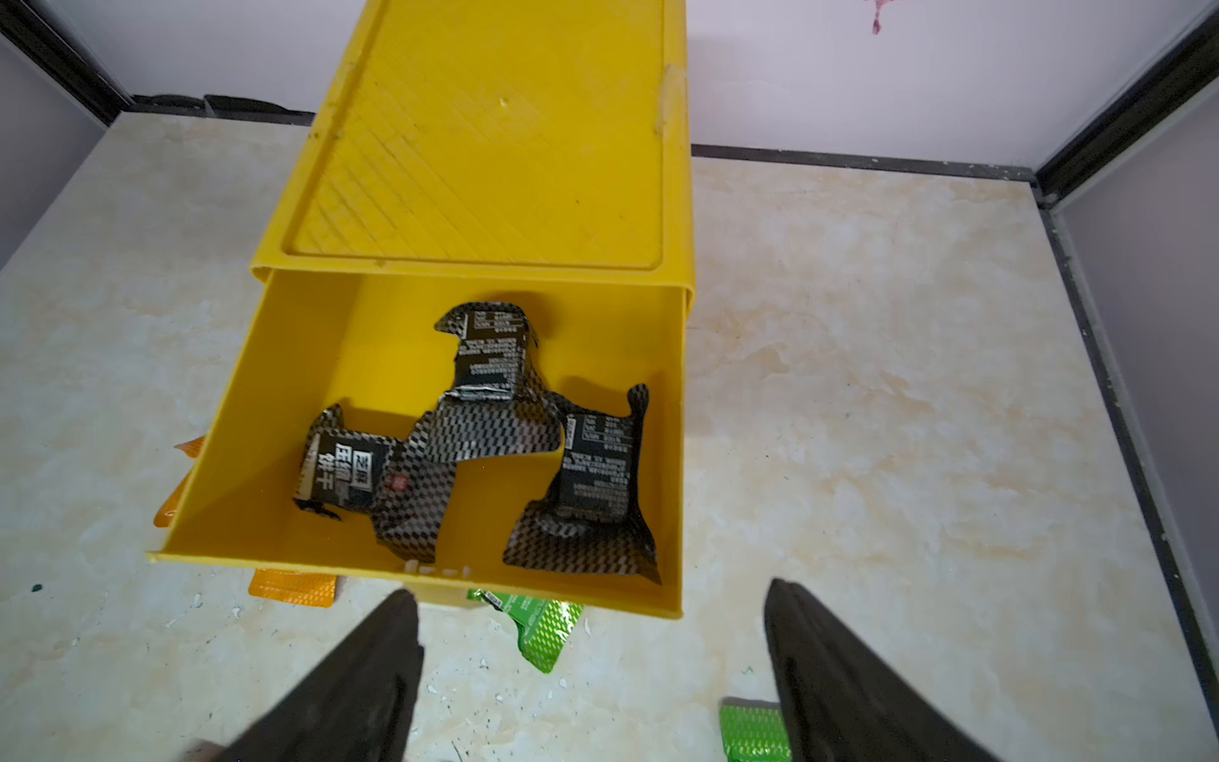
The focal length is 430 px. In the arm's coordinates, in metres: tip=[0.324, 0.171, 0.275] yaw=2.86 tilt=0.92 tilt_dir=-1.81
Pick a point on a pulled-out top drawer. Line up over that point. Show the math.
Pulled-out top drawer: at (223, 425)
Spot straight below the gripper: (606, 604)
Gap right in the picture ~ -0.153 m
Gap up in the picture ~ 0.058 m
Picture right, in the arm's axes = (cos(yaw), sin(yaw)) = (cos(2.86), sin(2.86)) = (-0.961, 0.278)
Picture up, in the arm's axes = (-sin(yaw), cos(yaw)) = (-0.278, -0.961)
Move = gap right * picture right + gap up * picture up = -0.153 * (-0.961, 0.278) + 0.058 * (-0.278, -0.961) = (0.131, -0.098) m
Target = tip + move = (0.324, 0.171) + (0.131, -0.098) = (0.455, 0.073) m
Length of the move = sqrt(0.131**2 + (-0.098)**2) = 0.164 m
Lined up before moving (within 0.02 m)? 0.164 >= 0.02, so no
